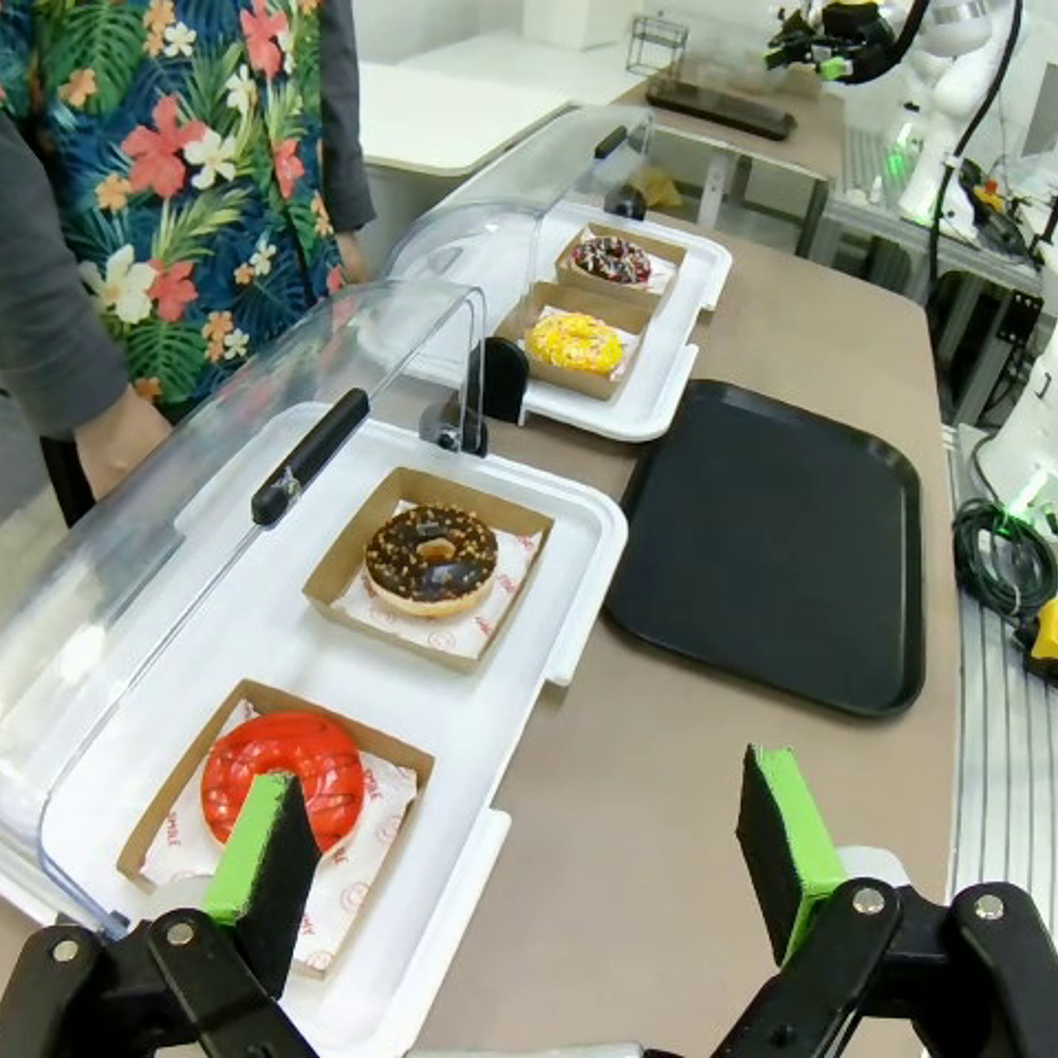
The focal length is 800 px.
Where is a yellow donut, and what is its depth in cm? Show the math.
Position in the image: (565, 340)
Edges: (530, 334), (621, 349)
Apparent size = √((621 - 530)² + (349 - 334)²) = 92 px
Actual size ≈ 8.9 cm
Distance = focal length · actual size / apparent size = 800 · 8.9 / 92 = 77.4 cm
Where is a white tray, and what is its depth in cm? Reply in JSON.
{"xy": [256, 629], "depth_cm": 53.0}
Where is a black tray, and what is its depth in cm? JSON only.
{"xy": [772, 560], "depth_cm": 61.9}
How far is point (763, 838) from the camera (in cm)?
11.9
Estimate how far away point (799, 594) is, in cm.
59.8
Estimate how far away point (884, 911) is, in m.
0.09
